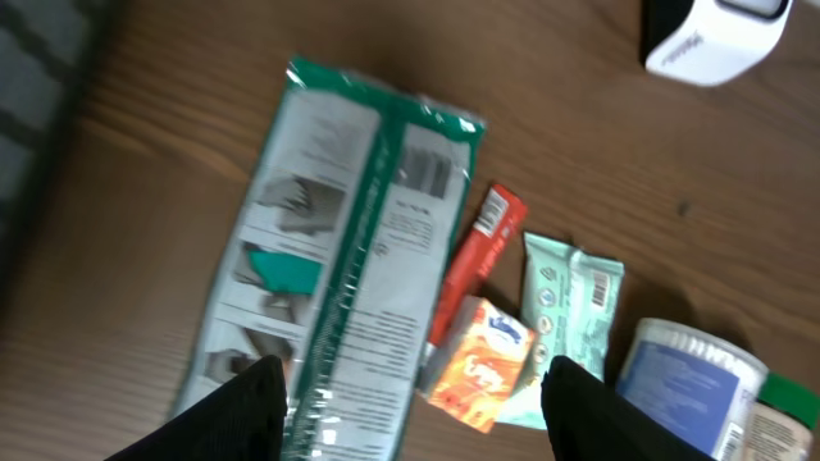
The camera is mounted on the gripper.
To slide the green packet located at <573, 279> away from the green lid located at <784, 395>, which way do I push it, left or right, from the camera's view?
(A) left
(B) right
A
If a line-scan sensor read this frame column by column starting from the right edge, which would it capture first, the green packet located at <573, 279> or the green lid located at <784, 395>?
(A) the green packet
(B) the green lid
B
